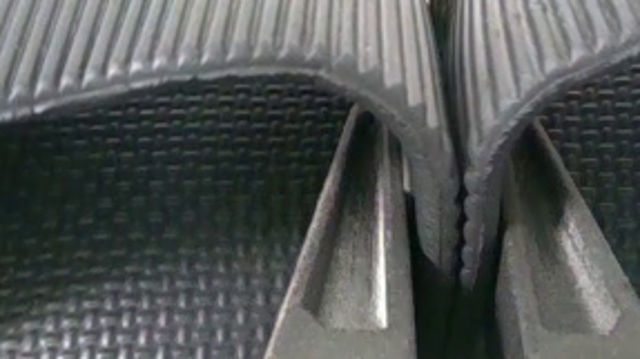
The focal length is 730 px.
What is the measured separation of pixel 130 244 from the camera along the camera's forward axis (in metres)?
0.121

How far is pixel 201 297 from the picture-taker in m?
0.114

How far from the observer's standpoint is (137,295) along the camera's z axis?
0.383ft

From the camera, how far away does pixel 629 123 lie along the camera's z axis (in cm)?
11.8

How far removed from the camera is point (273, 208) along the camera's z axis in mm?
121

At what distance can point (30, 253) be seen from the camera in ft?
0.388

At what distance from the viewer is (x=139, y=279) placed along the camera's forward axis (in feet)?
0.387

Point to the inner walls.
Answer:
(442, 128)
